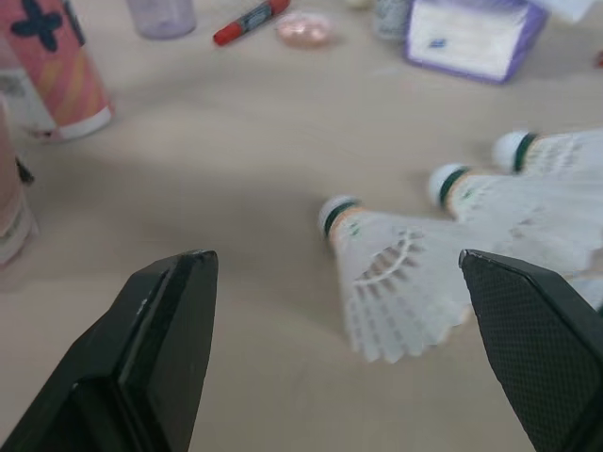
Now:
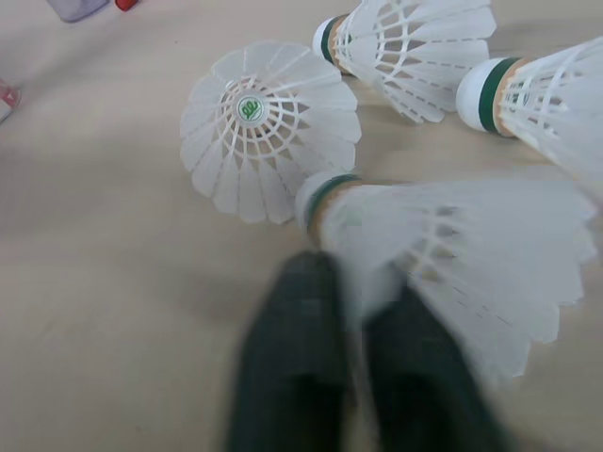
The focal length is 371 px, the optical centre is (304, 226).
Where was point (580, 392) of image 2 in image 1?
out of view
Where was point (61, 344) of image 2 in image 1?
[342, 411]
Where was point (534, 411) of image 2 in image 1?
out of view
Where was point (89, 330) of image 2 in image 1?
[371, 398]
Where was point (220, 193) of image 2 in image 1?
hidden
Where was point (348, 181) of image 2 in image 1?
on the gripper
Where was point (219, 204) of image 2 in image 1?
hidden
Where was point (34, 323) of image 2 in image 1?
[287, 384]
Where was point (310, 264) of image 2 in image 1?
on the gripper
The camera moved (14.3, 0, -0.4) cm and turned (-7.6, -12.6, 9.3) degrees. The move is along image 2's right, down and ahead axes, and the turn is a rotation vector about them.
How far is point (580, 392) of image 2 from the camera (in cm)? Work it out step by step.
Same point in image 1: out of view, so can't triangulate
Depth ≈ 8.0 cm
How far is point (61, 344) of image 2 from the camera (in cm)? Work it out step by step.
Same point in image 1: (342, 411)
Lens distortion: small
Corrected for the turn = (342, 411) rotated by (7.6, 12.6, -9.3) degrees = (449, 346)
Shift in x = 449 - 61 = 388 px
Pixels from centre = 449 - 304 = 145 px
Depth = (focal length * move right - pixels from centre * move ahead) / shift = (371 * 14.3 - 145 * (-0.4)) / 388 = (5305.3 - (-58)) / 388 = 5363.3 / 388 = 13.8 cm
